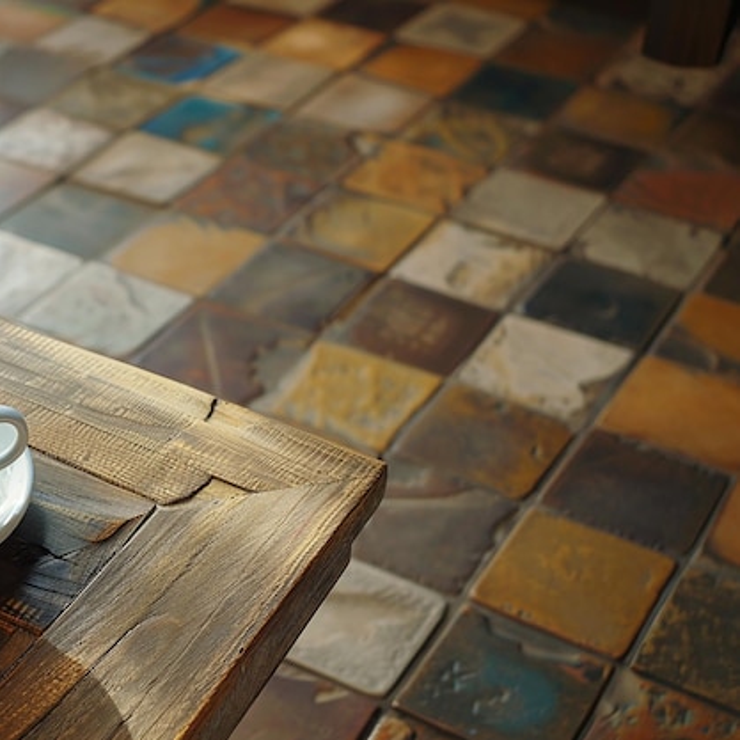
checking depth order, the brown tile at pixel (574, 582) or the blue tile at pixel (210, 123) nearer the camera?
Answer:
The brown tile
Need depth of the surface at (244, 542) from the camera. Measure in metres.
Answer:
1.01 m
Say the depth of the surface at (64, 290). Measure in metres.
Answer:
1.84 m
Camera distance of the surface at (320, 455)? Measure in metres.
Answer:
1.06 m
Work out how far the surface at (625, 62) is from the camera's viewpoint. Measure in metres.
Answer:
2.24 m
